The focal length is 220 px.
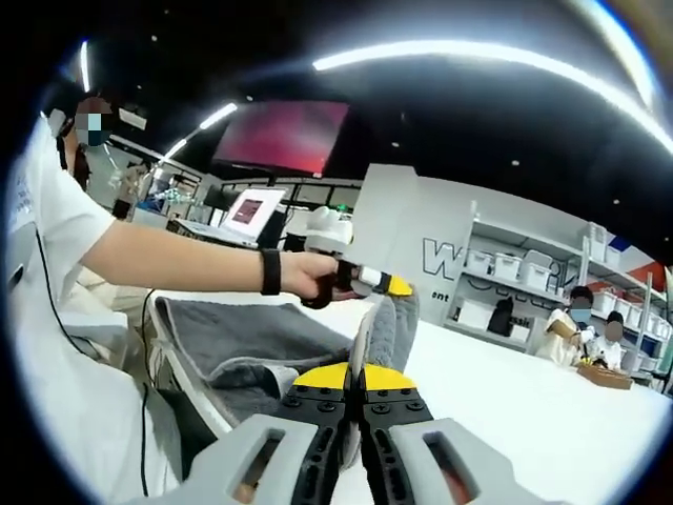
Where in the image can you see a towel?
(384,331)

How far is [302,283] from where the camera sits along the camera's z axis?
0.312 meters

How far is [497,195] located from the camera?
248.3 cm

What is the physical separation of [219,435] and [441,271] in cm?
287.8

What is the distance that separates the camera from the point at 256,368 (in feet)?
0.707

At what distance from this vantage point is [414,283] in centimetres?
279.1

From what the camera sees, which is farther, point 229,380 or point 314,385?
point 229,380

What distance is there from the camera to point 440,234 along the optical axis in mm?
2771

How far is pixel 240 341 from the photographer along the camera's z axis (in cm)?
31.5

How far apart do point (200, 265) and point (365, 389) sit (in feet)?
0.853

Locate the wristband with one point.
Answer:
[271,269]

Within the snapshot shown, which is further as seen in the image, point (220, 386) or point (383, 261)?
point (383, 261)

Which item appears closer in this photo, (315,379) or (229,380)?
(315,379)

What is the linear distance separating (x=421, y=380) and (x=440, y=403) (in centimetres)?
9.3

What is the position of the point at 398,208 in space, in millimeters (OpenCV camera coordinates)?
(719, -782, 3049)

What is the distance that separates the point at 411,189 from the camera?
3.026 meters

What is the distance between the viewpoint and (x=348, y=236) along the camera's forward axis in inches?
13.80

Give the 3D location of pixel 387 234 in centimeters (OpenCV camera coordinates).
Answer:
(55.4, -41.1, 303.4)

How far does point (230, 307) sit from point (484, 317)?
2.351m
